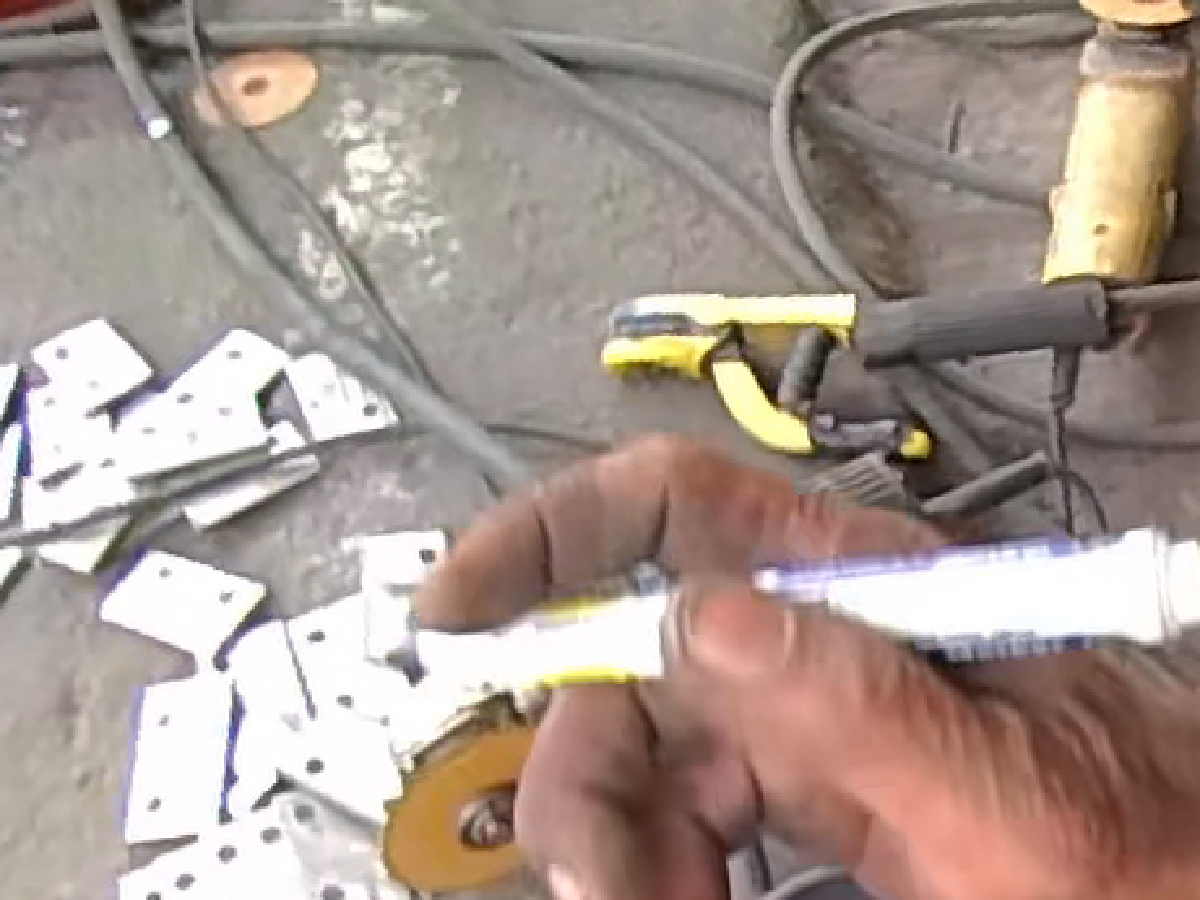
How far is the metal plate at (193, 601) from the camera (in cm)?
75.9
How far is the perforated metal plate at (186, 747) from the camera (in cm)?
70.3
